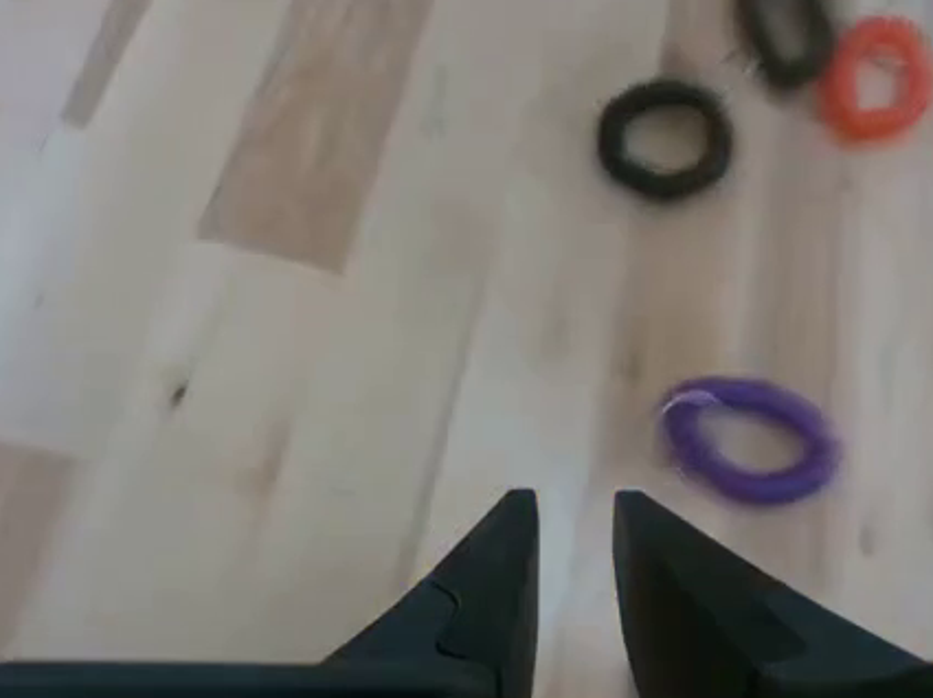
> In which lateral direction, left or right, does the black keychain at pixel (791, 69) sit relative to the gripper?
The answer is right.
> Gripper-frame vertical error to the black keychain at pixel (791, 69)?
In the gripper's own frame, the vertical correction needed to align with the black keychain at pixel (791, 69) is 77 millimeters up.
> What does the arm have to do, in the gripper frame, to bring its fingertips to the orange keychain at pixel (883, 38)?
In the end effector's frame, the offset from the fingertips to the orange keychain at pixel (883, 38) is 134 millimeters right, 89 millimeters up and 213 millimeters forward.
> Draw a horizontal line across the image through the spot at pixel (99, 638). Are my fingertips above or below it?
The fingertips appear above the spot at pixel (99, 638) in the image.
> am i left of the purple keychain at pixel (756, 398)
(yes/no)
Yes.
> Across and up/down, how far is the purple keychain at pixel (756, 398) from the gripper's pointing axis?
The gripper should go 66 millimeters right and 24 millimeters down.
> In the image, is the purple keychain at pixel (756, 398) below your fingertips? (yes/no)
No.
